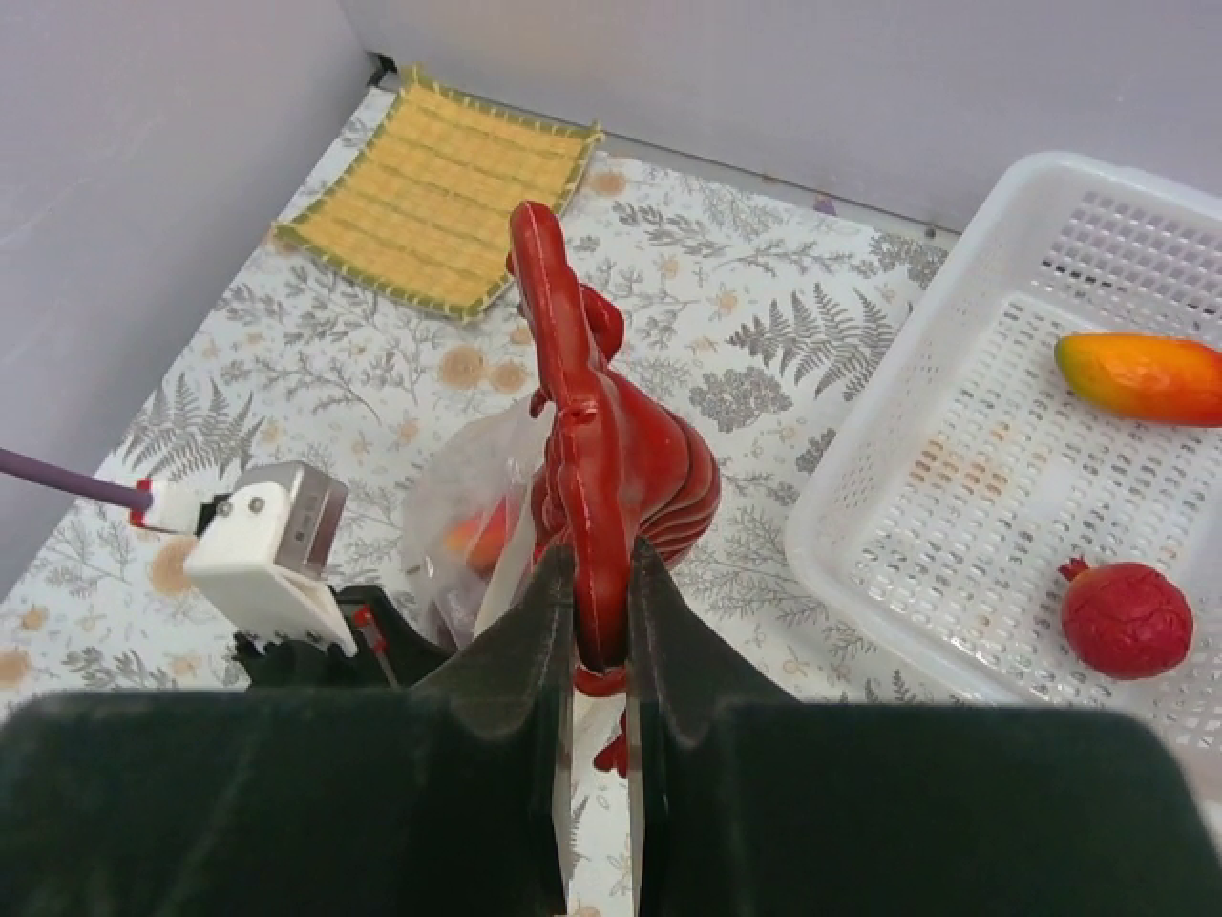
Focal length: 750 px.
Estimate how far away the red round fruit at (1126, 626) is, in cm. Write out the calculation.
Physical span ≈ 6.6 cm
Edges: (1126, 562), (1126, 679)
Apparent span = 679 − 562 = 117 px
Distance from the camera = focal length × physical span / apparent span = 750 × 6.6 / 117 = 42.3 cm
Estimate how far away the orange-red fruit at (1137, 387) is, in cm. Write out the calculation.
Physical span ≈ 5.3 cm
Edges: (1135, 417), (1143, 335)
Apparent span = √((1143 − 1135)² + (417 − 335)²) = 82 px
Distance from the camera = focal length × physical span / apparent span = 750 × 5.3 / 82 = 48.5 cm
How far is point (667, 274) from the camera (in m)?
0.614
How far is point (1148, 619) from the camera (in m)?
0.410
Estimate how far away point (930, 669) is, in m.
0.382
